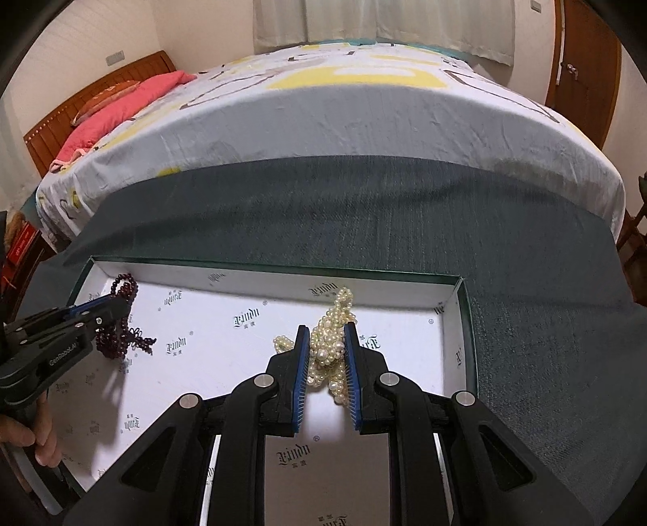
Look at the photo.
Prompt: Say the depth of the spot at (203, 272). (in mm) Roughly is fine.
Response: 153 mm

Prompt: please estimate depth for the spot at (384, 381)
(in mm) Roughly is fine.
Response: 77 mm

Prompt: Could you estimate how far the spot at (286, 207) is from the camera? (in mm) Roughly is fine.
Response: 235 mm

